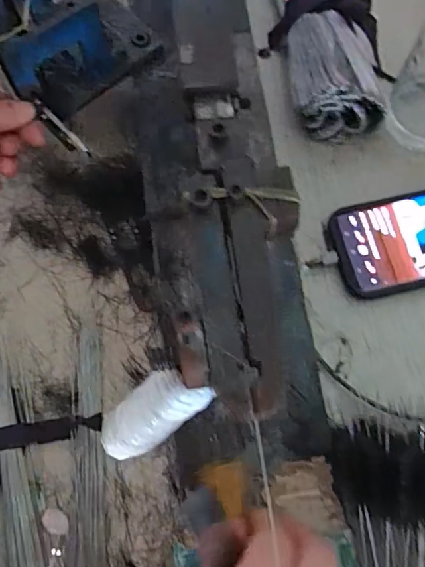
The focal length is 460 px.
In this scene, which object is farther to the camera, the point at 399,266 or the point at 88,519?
the point at 399,266

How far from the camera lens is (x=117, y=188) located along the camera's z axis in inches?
15.67

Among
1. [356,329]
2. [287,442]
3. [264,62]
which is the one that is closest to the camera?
[287,442]

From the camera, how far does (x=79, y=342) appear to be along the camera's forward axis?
1.169ft

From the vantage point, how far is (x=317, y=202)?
0.399 metres

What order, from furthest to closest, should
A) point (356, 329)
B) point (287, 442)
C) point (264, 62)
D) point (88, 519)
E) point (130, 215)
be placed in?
point (264, 62) > point (130, 215) > point (356, 329) > point (88, 519) > point (287, 442)

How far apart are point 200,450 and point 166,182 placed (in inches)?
7.41

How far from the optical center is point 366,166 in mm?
397

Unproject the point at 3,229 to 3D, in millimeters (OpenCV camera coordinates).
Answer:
(-170, -44, 390)

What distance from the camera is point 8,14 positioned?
0.286 meters

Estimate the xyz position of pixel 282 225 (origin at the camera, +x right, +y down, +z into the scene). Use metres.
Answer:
(0.034, -0.028, 0.217)

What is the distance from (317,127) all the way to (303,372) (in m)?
0.218

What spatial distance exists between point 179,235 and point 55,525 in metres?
0.214

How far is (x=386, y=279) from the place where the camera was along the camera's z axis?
0.356 m

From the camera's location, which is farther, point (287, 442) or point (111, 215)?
point (111, 215)

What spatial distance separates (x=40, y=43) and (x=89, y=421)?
25.1 cm

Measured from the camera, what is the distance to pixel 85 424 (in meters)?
0.331

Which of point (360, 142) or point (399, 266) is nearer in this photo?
point (399, 266)

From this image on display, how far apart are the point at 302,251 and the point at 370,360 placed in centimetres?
10.1

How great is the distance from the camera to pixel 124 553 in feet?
1.019

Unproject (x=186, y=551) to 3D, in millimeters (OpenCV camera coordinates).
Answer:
(-15, 159, 268)

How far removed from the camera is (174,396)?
0.214 m

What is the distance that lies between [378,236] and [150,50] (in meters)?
0.231
